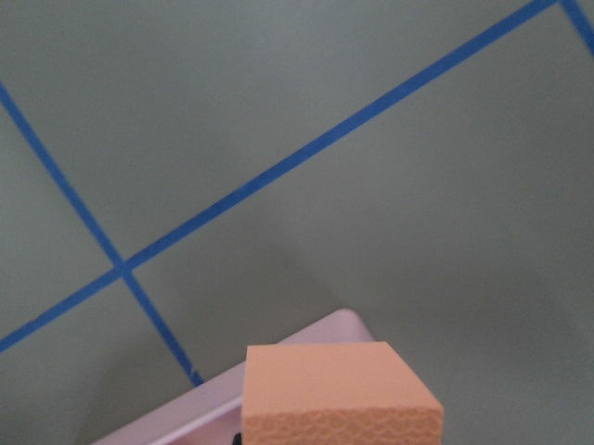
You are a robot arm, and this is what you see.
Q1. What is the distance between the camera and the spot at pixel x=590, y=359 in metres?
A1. 0.320

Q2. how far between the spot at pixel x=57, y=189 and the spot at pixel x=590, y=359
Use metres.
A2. 0.442

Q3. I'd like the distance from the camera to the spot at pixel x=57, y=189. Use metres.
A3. 0.357

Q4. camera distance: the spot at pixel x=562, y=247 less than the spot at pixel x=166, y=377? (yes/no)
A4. Yes

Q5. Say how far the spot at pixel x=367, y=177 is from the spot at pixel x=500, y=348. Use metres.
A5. 0.166

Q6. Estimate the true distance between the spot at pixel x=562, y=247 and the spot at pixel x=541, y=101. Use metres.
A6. 0.108

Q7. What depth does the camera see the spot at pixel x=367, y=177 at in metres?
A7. 0.325

